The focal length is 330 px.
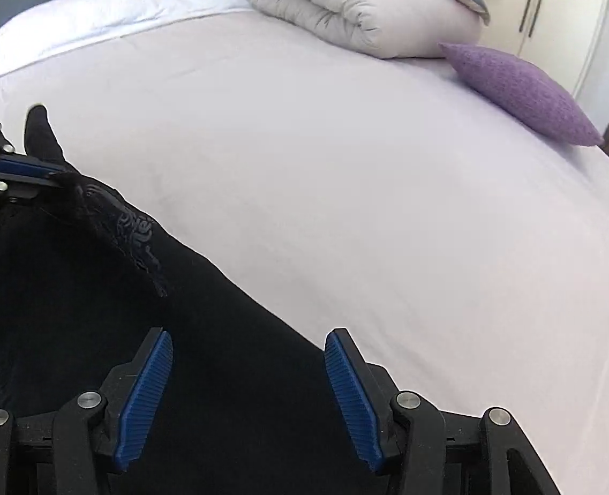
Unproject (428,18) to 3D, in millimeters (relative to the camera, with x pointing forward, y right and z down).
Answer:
(739, 380, -641)

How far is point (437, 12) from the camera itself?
29.37 inches

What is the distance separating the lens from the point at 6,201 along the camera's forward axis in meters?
0.167

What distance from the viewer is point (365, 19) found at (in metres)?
0.671

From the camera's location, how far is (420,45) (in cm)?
78.2

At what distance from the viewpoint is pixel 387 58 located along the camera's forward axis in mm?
742

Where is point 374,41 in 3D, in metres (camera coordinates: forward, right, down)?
(0.699, 0.190, -0.501)

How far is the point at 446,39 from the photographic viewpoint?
816 mm

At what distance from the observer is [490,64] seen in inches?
24.56

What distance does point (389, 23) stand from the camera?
0.695 metres

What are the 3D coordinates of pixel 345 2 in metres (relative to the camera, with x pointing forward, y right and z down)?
(0.660, 0.127, -0.597)

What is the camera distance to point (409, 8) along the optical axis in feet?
2.300
